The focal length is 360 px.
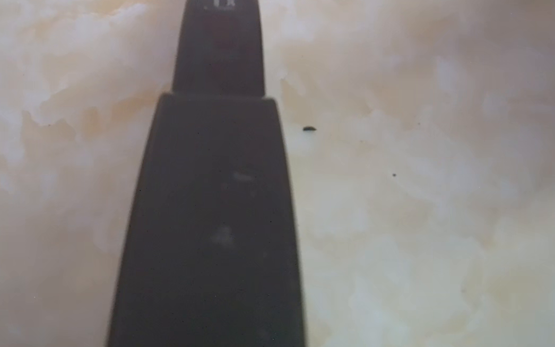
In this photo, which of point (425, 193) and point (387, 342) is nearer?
point (387, 342)

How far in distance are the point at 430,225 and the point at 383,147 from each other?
0.034 metres

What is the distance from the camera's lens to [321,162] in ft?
0.507

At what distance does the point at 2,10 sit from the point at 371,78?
17.0cm

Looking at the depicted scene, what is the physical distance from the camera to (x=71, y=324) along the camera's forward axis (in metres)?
0.115

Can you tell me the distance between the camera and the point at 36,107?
0.131 metres

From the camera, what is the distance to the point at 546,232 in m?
0.169

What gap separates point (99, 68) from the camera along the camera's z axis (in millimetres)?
143

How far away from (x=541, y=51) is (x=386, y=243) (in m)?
0.119

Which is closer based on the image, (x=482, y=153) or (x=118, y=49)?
(x=118, y=49)

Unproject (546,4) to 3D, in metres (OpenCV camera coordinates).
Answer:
(0.126, -0.077, 0.205)

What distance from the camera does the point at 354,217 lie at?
5.96 inches

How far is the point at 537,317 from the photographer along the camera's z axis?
158mm

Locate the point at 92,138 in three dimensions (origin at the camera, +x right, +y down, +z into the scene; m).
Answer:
(-0.076, -0.013, 0.134)

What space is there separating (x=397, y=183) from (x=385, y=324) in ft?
0.169

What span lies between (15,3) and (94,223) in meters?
0.105

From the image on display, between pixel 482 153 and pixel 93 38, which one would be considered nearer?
pixel 93 38

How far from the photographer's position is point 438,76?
17.9cm

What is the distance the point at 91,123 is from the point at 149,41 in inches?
1.75

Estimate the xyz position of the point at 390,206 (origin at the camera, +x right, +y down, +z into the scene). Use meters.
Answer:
(0.042, 0.012, 0.156)

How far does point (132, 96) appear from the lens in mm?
143
